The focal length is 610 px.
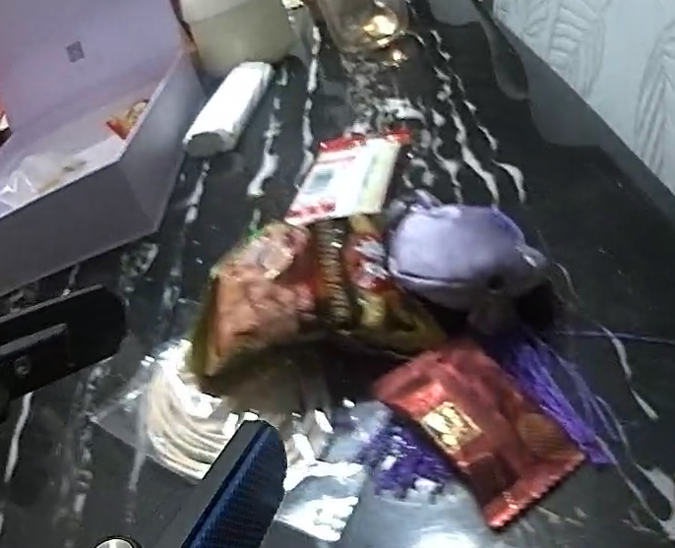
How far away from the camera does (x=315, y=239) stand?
23.9cm

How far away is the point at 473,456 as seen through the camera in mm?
186

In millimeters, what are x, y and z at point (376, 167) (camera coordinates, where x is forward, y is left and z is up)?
(341, -21, 60)

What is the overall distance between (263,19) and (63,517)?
464 millimetres

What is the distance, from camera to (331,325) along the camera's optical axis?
0.730 ft

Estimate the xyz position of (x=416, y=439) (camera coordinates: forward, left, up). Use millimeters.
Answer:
(208, -27, -59)

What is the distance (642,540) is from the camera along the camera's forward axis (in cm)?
15.3

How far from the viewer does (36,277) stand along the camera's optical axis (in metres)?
0.42

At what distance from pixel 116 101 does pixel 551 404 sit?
524mm

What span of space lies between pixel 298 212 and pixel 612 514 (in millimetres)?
222

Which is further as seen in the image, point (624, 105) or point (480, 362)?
point (624, 105)

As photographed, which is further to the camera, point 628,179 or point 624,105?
point 624,105

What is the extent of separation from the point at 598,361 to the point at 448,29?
0.40m

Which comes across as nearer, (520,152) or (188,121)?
(520,152)

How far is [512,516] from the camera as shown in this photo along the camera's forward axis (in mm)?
174

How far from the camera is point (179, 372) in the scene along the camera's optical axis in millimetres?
249

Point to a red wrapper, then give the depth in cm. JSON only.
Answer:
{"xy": [481, 427], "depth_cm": 19.2}

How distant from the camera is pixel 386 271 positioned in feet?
0.77
